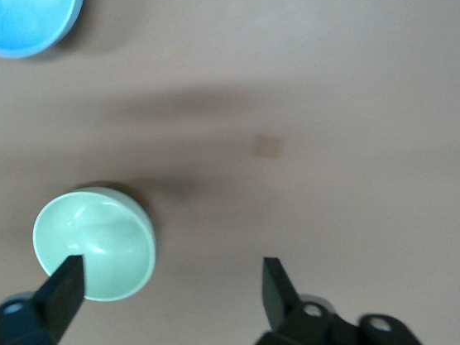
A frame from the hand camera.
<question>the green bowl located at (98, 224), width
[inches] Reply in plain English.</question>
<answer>To fit around the green bowl located at (98, 224), the fingers should spread 5.0 inches.</answer>
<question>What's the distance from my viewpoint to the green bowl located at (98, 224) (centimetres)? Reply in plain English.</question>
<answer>The range from the camera to the green bowl located at (98, 224) is 36.6 centimetres.</answer>
